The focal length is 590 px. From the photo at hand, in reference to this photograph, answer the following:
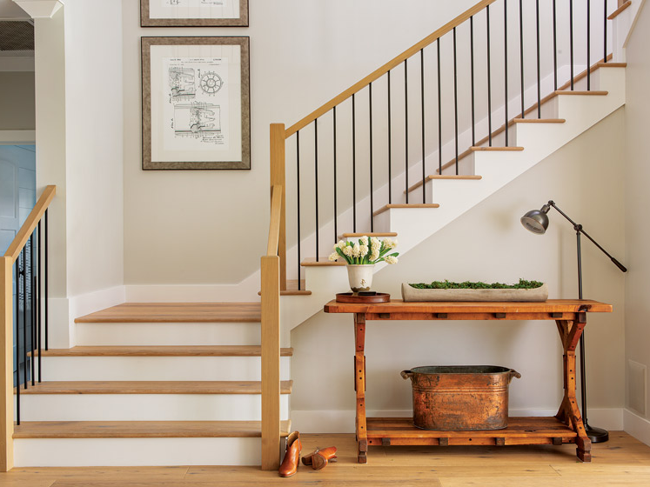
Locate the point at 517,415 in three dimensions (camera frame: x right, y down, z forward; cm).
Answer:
(118, 106, 364)

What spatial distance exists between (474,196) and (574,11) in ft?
6.71

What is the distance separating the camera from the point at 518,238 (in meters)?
3.64

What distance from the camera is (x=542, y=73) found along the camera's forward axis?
4513mm

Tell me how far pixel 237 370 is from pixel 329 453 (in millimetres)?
673

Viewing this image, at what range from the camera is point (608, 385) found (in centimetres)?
365

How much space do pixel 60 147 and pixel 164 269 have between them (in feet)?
4.72

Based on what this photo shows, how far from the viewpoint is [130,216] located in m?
4.50

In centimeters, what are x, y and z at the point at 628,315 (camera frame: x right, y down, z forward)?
(184, 43, 358)

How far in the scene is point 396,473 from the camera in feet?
9.42

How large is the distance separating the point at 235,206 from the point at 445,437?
7.68 feet

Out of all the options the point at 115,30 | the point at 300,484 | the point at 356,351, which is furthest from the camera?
the point at 115,30

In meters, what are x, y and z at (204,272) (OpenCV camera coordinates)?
(-0.93, 0.22, 4.52)

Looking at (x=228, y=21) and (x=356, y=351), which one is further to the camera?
(x=228, y=21)

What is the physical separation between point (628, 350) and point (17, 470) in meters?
3.43

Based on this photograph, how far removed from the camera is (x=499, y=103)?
4520 mm

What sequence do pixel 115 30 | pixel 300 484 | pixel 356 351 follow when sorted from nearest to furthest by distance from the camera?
1. pixel 300 484
2. pixel 356 351
3. pixel 115 30

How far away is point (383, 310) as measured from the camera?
2.98 m

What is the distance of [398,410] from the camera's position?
3661 mm

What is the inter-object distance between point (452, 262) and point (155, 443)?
1985 mm

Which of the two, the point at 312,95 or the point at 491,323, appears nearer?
the point at 491,323

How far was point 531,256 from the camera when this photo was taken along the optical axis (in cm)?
365

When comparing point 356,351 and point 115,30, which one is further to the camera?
point 115,30
